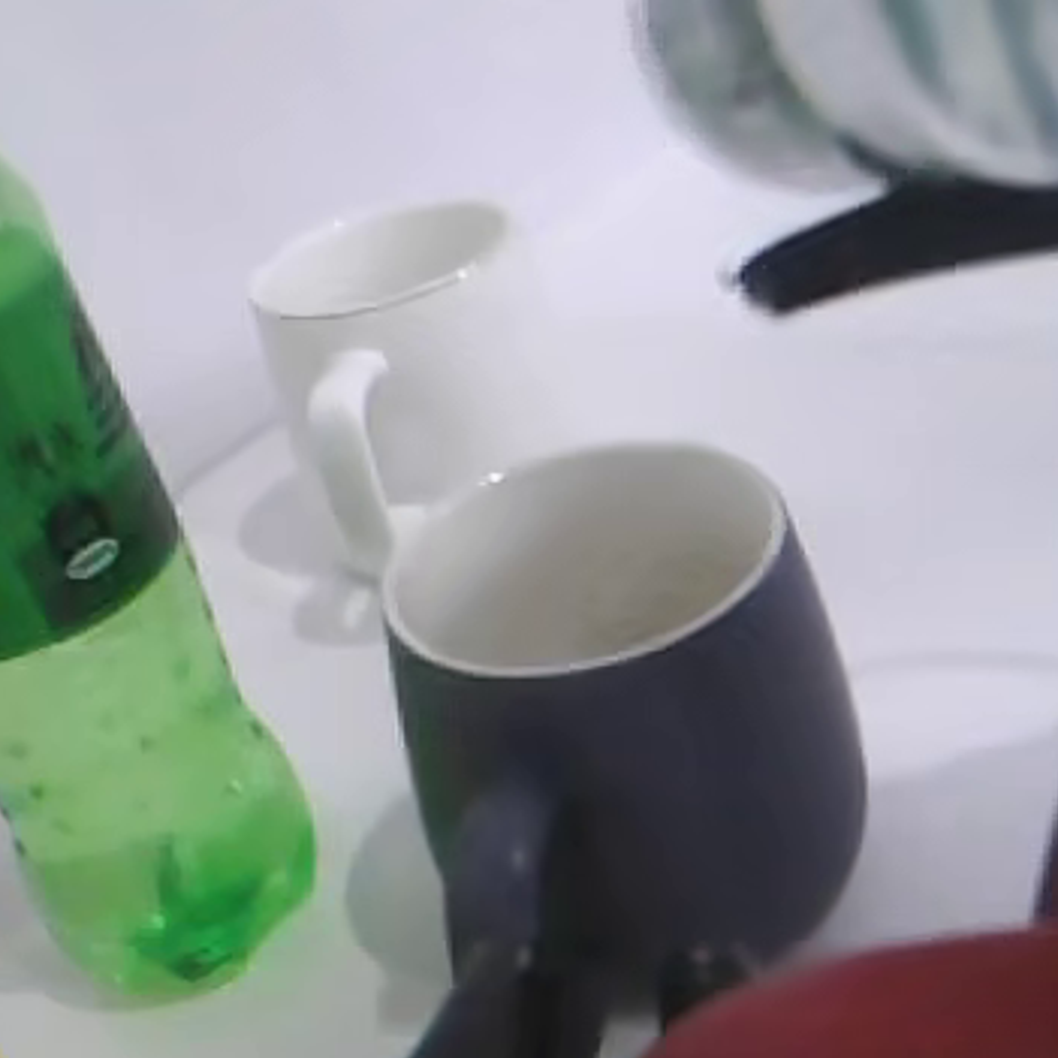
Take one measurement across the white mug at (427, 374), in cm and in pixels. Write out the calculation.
Real span ≈ 7.9 cm
Opposite edges: (287, 421), (547, 334)
Apparent span = √((547 − 287)² + (421 − 334)²) = 274 px
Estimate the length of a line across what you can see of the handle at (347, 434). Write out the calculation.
Real span ≈ 5.9 cm
Opposite edges: (344, 354), (352, 565)
Apparent span = √((352 − 344)² + (565 − 354)²) = 211 px
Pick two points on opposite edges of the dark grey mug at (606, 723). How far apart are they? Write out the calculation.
Real span ≈ 8.3 cm
Opposite edges: (410, 768), (842, 671)
Apparent span = √((842 − 410)² + (768 − 671)²) = 443 px
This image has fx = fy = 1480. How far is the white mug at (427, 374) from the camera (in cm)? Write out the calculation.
Distance from the camera = focal length × real span ÷ apparent span = 1480 × 7.9 ÷ 274 = 42.7 cm
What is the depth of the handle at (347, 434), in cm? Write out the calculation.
Distance from the camera = focal length × real span ÷ apparent span = 1480 × 5.9 ÷ 211 = 41.4 cm
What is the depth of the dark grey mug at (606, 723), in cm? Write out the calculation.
Distance from the camera = focal length × real span ÷ apparent span = 1480 × 8.3 ÷ 443 = 27.7 cm
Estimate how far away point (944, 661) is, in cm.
35.9
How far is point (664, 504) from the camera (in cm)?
30.4
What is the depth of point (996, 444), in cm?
43.5
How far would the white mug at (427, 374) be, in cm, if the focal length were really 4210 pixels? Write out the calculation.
Distance from the camera = focal length × real span ÷ apparent span = 4210 × 7.9 ÷ 274 = 121.4 cm
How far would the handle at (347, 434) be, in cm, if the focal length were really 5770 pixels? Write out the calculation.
Distance from the camera = focal length × real span ÷ apparent span = 5770 × 5.9 ÷ 211 = 161.3 cm
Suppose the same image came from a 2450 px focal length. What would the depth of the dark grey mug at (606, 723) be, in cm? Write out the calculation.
Distance from the camera = focal length × real span ÷ apparent span = 2450 × 8.3 ÷ 443 = 45.9 cm
